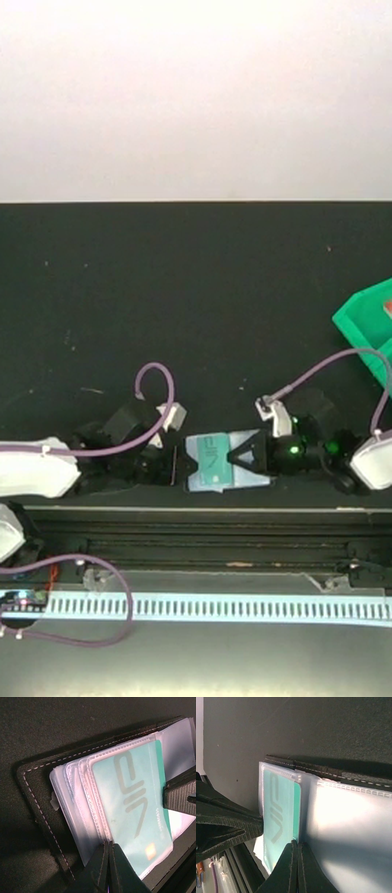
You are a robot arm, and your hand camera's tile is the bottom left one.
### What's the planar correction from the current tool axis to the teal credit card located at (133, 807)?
The in-plane displacement between the gripper axis and the teal credit card located at (133, 807) amounts to 1.6 cm right and 2.1 cm up.

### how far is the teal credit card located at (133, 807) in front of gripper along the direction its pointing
Along the tool axis, the teal credit card located at (133, 807) sits beyond the tool tip by 1.7 cm.

